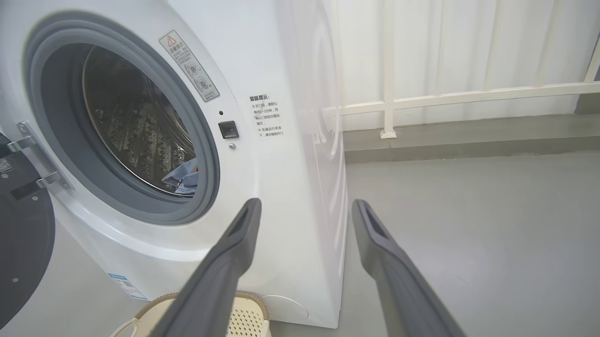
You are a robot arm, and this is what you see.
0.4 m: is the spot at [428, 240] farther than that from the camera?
Yes
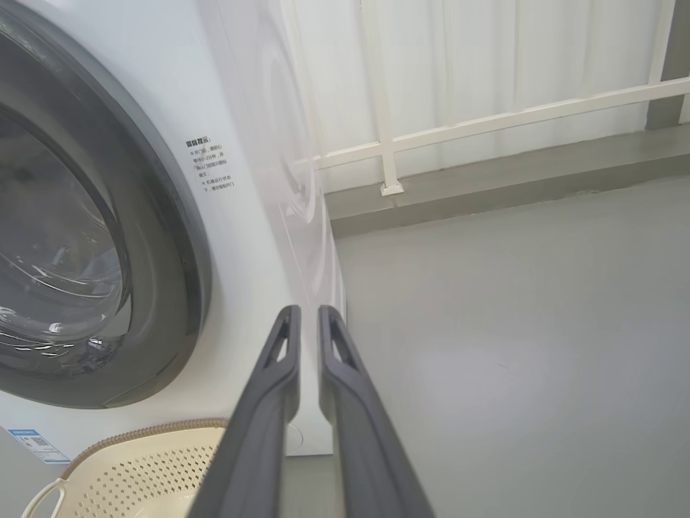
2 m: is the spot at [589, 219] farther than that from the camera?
No
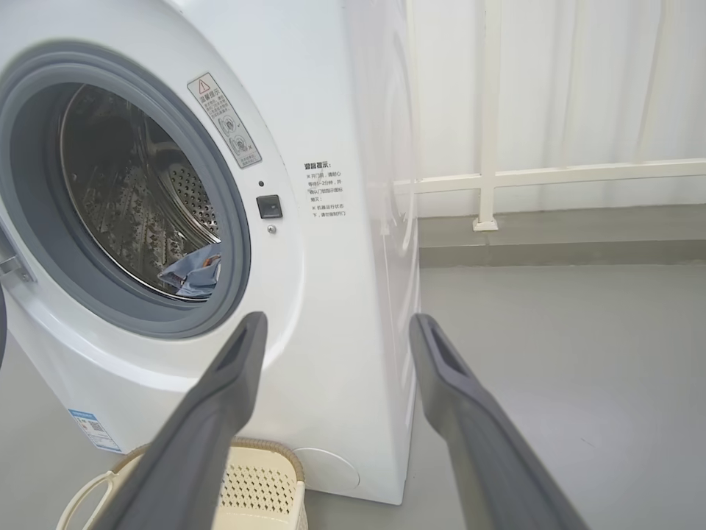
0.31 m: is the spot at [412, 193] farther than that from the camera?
Yes
